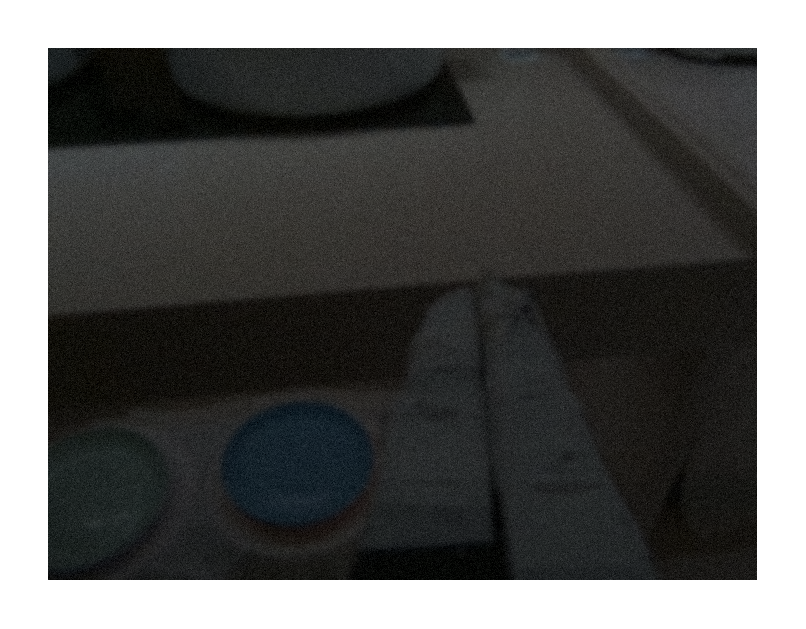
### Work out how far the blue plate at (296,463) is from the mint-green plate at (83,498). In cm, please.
Roughly 26.9 cm.

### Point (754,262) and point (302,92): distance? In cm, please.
roughly 44.8 cm

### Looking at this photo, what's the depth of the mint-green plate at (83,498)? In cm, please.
That's 78.4 cm.

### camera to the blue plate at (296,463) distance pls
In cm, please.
82.1 cm, roughly.

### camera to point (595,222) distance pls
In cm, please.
Somewhere near 49.8 cm.

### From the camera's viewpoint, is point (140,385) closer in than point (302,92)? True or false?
True

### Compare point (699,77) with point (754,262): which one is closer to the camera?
Point (754,262) is closer.

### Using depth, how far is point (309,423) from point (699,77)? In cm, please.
Straight line: 69.0 cm.

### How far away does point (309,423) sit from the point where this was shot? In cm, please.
Estimated at 86.3 cm.

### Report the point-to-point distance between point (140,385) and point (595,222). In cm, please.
~38.0 cm

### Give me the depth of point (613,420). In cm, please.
Roughly 74.5 cm from the viewpoint.

